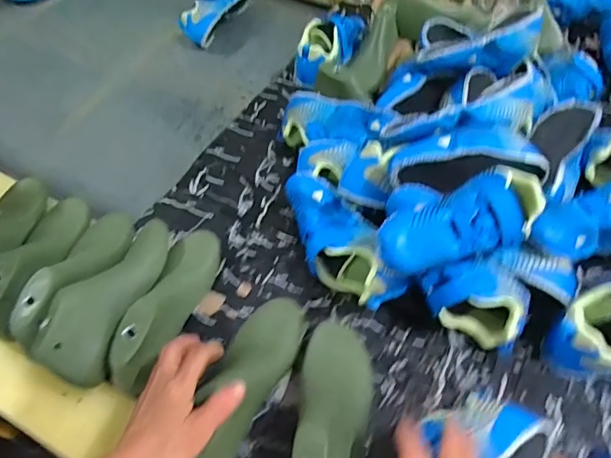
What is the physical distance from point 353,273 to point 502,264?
17.5 cm

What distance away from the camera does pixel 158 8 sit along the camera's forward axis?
1061 mm

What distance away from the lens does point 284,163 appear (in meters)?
0.758

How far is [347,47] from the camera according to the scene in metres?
0.881

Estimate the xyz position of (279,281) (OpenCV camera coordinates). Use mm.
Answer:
(-35, 69, 628)

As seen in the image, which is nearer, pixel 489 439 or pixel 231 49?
pixel 489 439

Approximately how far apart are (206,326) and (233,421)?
0.437ft

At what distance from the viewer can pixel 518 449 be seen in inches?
17.44

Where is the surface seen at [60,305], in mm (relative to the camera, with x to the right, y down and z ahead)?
(-258, 81, 494)

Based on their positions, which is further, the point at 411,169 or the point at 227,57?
the point at 227,57

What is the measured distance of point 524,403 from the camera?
1.791 feet

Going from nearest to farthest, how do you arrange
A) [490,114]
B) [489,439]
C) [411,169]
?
[489,439]
[411,169]
[490,114]

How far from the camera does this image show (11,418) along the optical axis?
1.801 feet

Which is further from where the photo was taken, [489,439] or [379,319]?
[379,319]

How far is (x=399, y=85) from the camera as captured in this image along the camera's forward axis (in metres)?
0.715

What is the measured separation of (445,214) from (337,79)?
0.373 meters

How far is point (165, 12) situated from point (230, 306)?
76.5 cm

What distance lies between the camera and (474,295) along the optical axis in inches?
20.72

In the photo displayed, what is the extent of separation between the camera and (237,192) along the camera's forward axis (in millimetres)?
713

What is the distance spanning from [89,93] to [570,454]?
898mm

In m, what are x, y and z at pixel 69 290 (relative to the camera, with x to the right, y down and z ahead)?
(-0.252, 0.066, 0.502)

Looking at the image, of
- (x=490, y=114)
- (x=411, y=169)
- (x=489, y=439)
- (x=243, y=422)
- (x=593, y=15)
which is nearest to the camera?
(x=489, y=439)

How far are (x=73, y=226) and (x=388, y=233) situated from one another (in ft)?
1.400
